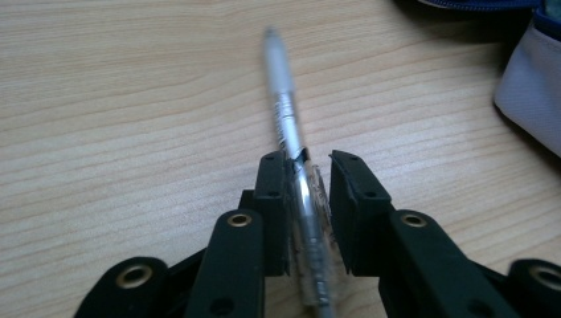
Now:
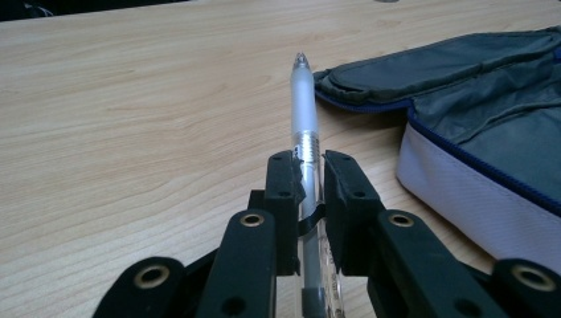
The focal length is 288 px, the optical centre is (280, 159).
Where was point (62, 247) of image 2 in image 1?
[79, 135]
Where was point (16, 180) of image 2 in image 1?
[27, 54]
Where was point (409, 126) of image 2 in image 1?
[535, 33]
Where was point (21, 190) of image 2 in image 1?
[33, 66]
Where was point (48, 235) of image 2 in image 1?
[63, 119]
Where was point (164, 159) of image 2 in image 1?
[200, 49]
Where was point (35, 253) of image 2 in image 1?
[48, 138]
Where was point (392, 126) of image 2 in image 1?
[493, 41]
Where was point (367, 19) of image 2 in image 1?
out of view
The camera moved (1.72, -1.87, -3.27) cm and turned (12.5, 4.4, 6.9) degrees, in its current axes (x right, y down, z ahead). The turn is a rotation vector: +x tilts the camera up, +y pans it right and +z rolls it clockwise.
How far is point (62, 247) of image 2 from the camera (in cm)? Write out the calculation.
Match in image 1: (79, 135)
Lens distortion: small
With the camera's turn undone = (79, 135) rotated by (-12.5, -4.4, -6.9) degrees = (43, 226)
Disparity in y = 226 - 247 = -21 px
Pixels from centre = 226 - 159 = 67 px
Depth = (focal length × move down - pixels from centre × move ahead) / disparity = (288 × (-1.87) - 67 × (-3.27)) / (-21) = (-538.56 - (-219.09)) / (-21) = -319.47 / (-21) = 15.2 cm
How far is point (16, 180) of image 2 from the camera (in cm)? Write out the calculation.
Match in image 1: (27, 54)
Lens distortion: small
With the camera's turn undone = (27, 54) rotated by (-12.5, -4.4, -6.9) degrees = (-10, 148)
Disparity in y = 148 - 180 = -32 px
Pixels from centre = 148 - 159 = -11 px
Depth = (focal length × move down - pixels from centre × move ahead) / disparity = (288 × (-1.87) - (-11) × (-3.27)) / (-32) = (-538.56 - 35.97) / (-32) = -574.53 / (-32) = 18.0 cm
